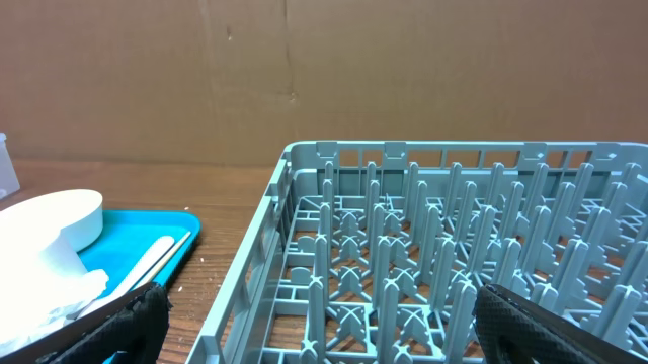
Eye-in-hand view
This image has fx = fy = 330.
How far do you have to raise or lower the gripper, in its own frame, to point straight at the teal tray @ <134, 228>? Move 17.4 centimetres down.
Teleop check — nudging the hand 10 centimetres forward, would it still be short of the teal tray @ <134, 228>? Yes
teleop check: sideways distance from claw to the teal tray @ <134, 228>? Something like 25.9 centimetres left.
